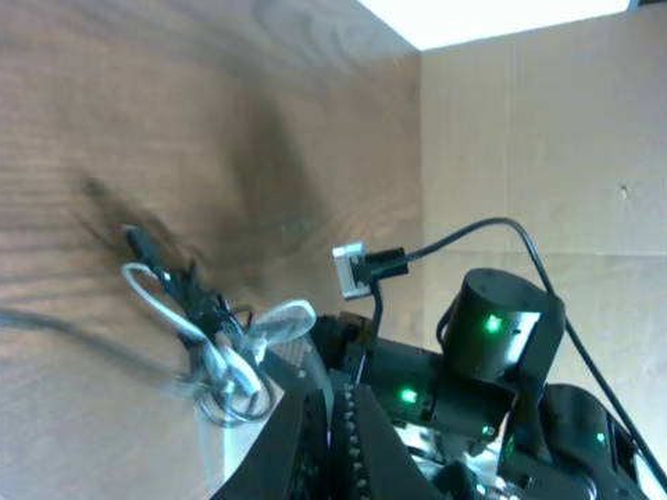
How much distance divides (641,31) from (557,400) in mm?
726

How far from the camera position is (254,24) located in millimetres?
435

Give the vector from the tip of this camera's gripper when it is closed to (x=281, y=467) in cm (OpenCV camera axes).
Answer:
(-0.5, -0.4, -3.3)

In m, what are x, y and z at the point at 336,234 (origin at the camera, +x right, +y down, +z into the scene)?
(0.004, -0.021, 0.606)

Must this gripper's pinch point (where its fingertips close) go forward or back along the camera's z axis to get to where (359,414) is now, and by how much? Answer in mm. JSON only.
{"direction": "back", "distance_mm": 17}

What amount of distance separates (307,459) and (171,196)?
0.31 meters

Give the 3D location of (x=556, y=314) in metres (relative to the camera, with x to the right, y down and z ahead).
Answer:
(0.139, 0.040, 0.281)

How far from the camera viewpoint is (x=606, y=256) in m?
0.81

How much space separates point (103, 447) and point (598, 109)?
86.8cm

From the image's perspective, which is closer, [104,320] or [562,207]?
[104,320]

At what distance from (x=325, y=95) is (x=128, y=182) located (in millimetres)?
323

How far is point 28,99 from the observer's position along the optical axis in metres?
0.25

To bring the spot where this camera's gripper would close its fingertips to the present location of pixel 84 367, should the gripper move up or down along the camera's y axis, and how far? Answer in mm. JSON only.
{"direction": "down", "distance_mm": 42}

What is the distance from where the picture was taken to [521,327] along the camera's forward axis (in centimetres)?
27.6

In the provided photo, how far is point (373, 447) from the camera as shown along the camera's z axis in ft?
0.22

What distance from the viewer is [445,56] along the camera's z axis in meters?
0.89

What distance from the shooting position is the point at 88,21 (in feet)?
0.92

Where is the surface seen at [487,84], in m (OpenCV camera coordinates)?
(0.292, -0.316, 0.858)

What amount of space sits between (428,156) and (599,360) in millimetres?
504

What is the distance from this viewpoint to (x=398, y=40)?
0.80 m

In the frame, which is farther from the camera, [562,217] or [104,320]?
[562,217]

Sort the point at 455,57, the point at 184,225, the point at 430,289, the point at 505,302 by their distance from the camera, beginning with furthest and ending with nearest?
the point at 430,289
the point at 455,57
the point at 184,225
the point at 505,302

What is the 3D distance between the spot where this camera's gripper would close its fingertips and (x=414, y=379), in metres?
0.24

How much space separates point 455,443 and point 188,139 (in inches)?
12.19

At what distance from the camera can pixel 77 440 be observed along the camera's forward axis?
28.3cm

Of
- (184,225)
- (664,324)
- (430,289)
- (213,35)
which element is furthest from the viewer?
(430,289)

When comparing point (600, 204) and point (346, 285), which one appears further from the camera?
point (600, 204)
